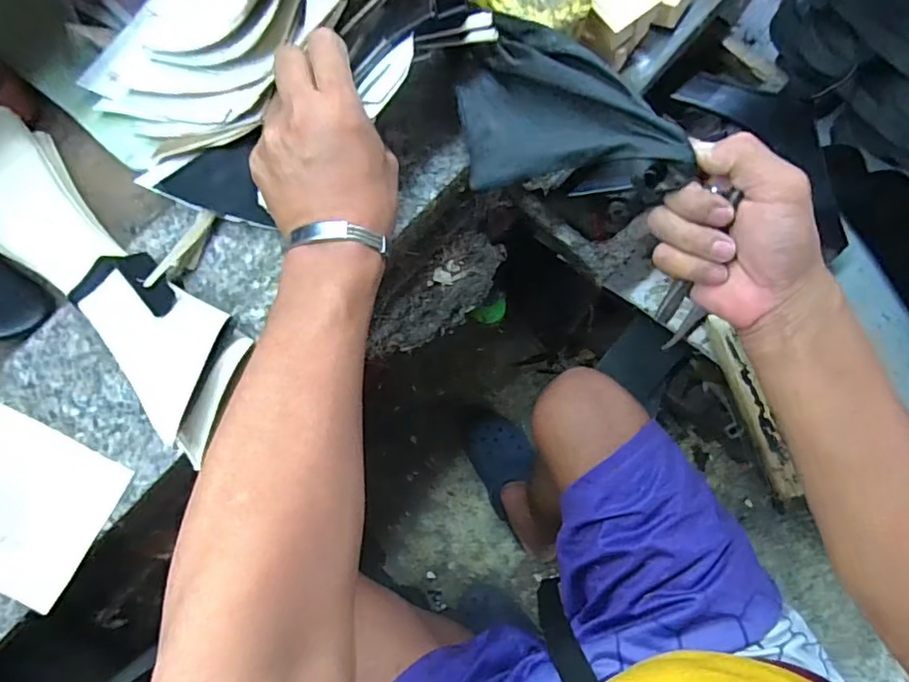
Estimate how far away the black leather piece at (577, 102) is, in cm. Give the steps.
Opposite edges: (463, 134), (687, 134)
Physical span ≈ 15.6 cm
Apparent span = 687 - 463 = 224 px
Focal length ≈ 550 px
Depth = focal length · physical span / apparent span = 550 · 15.6 / 224 = 38.3 cm
